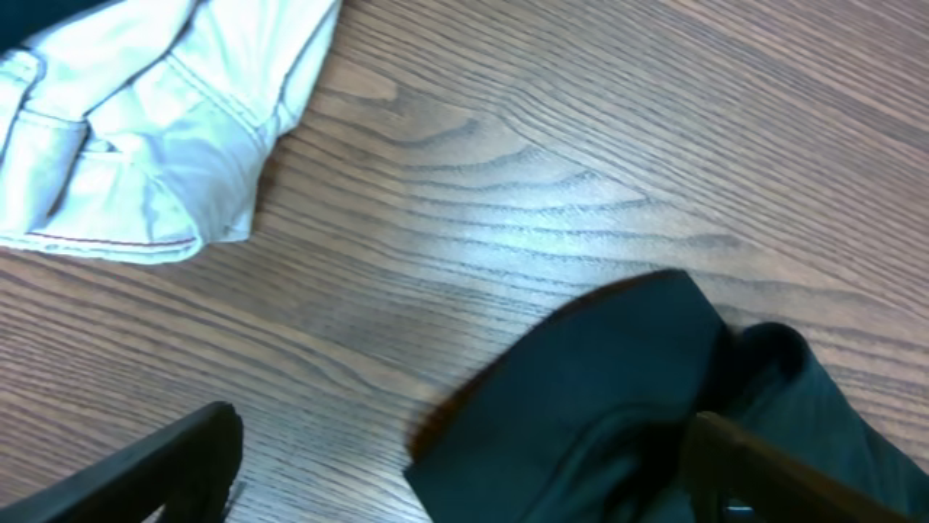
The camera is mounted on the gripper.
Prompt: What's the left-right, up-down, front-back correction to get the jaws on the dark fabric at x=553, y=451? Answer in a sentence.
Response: You'd move 0.043 metres to the right, 0.112 metres down and 0.096 metres forward.

